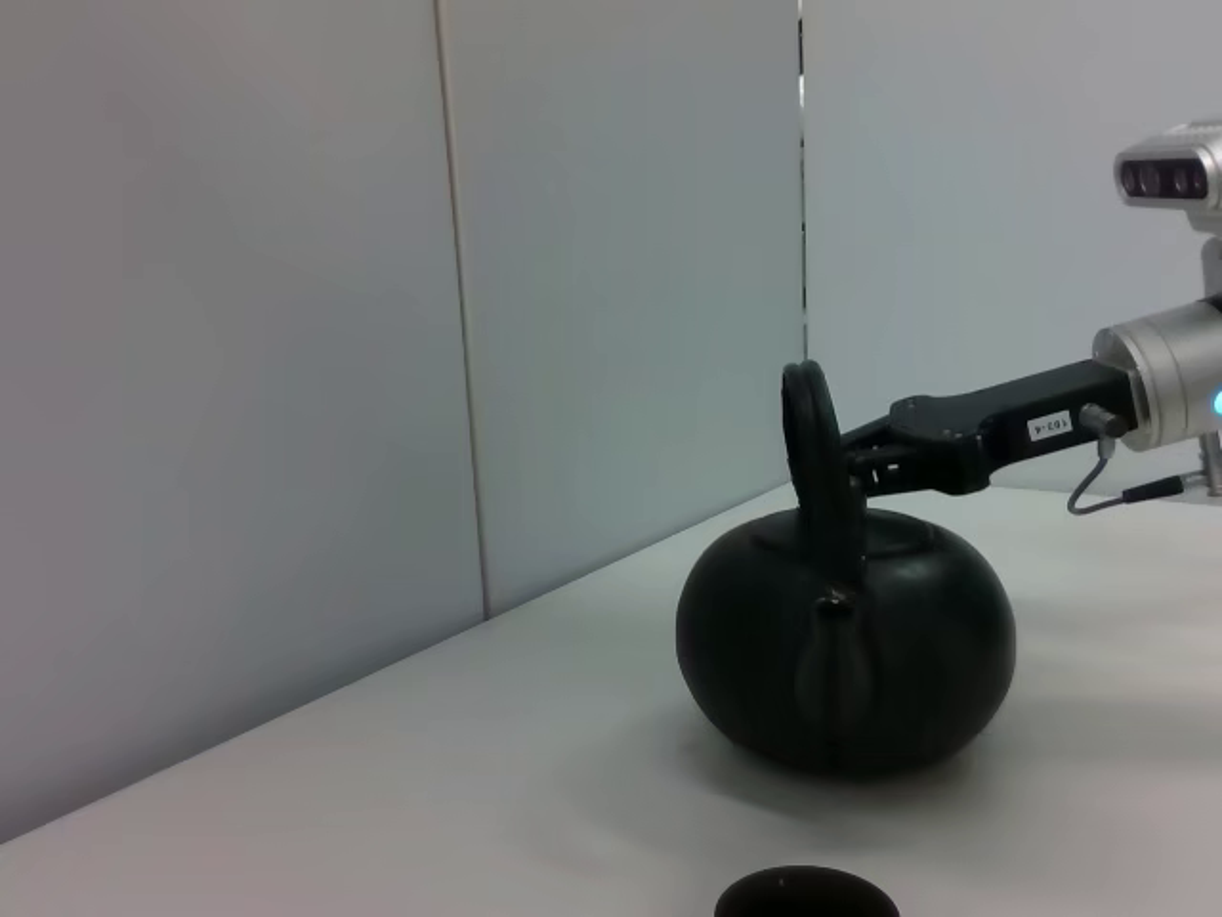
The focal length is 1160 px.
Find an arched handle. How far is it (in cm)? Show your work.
Location: (829, 501)
Endpoints: (793, 479), (846, 470)
Size in pixels = √((846 − 793)² + (479 − 470)²) = 54 px
True size ≈ 1.9 cm
Depth = focal length × true size ÷ size in pixels = 1160 × 1.9 ÷ 54 = 40.8 cm
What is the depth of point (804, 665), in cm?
41.9
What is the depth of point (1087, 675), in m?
0.527
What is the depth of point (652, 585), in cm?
70.3
